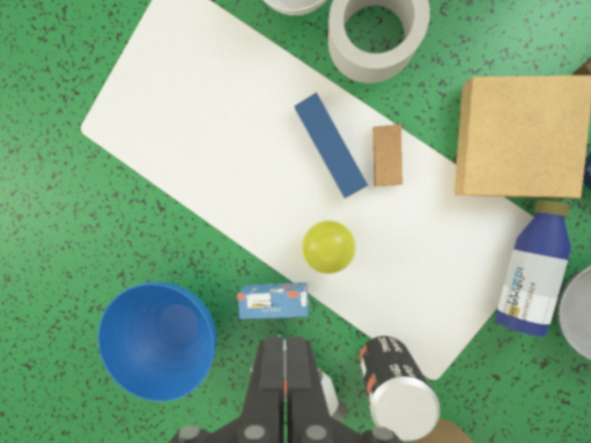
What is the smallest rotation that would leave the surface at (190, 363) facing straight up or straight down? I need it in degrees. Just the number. 51
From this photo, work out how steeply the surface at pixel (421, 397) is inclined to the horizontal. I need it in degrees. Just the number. 1
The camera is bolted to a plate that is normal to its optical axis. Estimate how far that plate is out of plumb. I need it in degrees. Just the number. 85
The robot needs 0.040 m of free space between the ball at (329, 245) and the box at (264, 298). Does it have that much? No.
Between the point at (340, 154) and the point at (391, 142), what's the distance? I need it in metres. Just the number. 0.063
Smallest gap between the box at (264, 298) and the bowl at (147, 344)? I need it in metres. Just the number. 0.032
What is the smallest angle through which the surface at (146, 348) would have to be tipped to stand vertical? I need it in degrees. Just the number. 42
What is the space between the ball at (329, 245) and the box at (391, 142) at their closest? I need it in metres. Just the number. 0.063
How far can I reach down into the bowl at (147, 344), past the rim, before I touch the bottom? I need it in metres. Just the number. 0.072
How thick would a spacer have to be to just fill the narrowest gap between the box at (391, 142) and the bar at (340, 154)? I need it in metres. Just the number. 0.009
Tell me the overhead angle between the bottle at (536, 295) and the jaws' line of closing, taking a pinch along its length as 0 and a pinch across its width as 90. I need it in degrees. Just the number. 79
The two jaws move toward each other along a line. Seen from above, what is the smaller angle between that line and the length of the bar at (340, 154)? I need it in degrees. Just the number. 61
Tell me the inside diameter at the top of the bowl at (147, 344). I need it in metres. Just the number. 0.143
